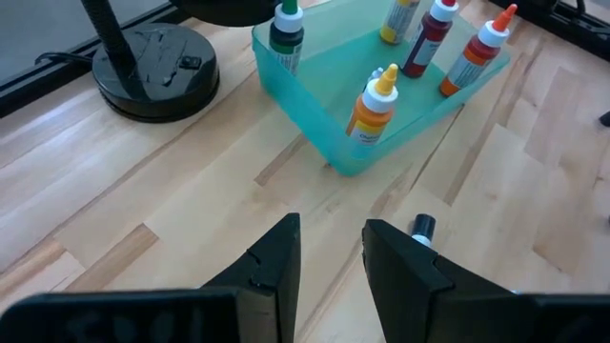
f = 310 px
### What do the fingertips have to move, sideways, up/down and forward/back, to reach the green-capped dark bottle @ <285, 30> in centimeters?
3.2 to the left, then 8.4 up, then 22.9 forward

### What do the fingertips have to move, sideways, up/down and forward/back, to reach the orange-labelled yellow-capped bottle @ <375, 105> in centimeters?
4.5 to the right, then 2.2 up, then 16.1 forward

### What do the fingertips have to move, sideways, up/down and forward/back, to reach the black round-based stand @ <152, 66> in centimeters?
17.4 to the left, then 5.3 up, then 24.4 forward

### What do the fingertips have to move, sideways, up/down and forward/back, to reach the dark red bottle @ <430, 38> in centimeters?
13.3 to the right, then 8.3 up, then 29.6 forward

### What do the fingertips have to move, sideways, up/down and forward/back, to reach the translucent teal square tray @ <315, 105> in centimeters?
0.4 to the left, then 1.8 up, then 19.5 forward

### How far should I advance the hand so its fingertips are level with the black-capped little bottle @ <422, 227> in centimeters? Digits only.
16.0

### How much left-right adjustment before the fingers are lined up with the black-capped little bottle @ <422, 227> in centimeters?
9.8 to the right

